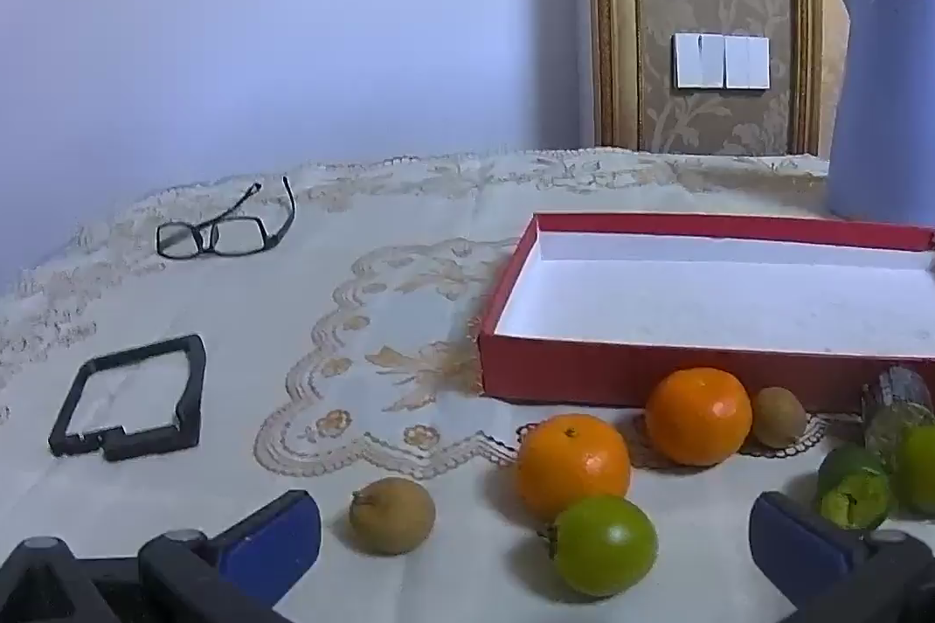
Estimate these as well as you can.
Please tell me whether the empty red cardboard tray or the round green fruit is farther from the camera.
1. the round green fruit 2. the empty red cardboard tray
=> 2.
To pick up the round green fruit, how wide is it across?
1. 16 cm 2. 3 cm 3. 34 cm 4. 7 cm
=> 2.
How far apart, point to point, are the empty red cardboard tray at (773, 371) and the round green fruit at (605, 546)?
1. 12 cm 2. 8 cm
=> 1.
